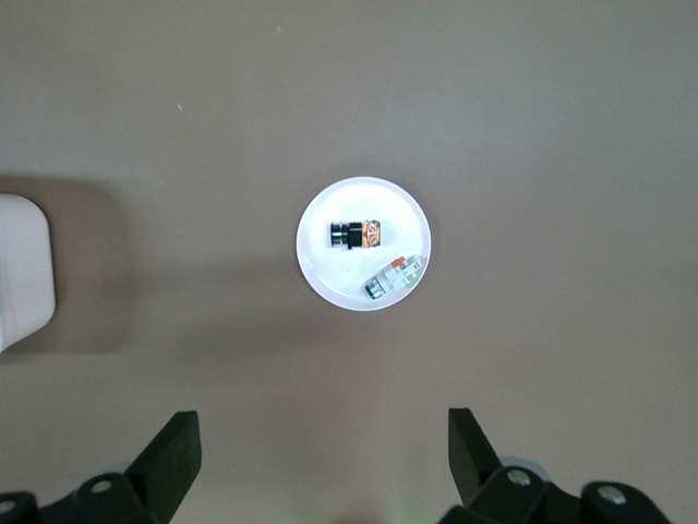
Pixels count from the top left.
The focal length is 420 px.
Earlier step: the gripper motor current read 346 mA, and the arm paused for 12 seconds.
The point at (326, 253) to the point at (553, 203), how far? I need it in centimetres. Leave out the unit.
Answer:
32.3
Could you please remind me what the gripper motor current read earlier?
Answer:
346 mA
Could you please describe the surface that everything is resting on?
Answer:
It is a plain, smooth, greyish-brown surface with a slight sheen.
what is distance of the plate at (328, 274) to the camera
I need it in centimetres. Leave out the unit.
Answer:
60.2
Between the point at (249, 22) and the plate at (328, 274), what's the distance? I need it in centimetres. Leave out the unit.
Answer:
35.1
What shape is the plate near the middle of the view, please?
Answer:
The plate is round.
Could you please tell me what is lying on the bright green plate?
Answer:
The plate is white; two small battery-like cylinders.
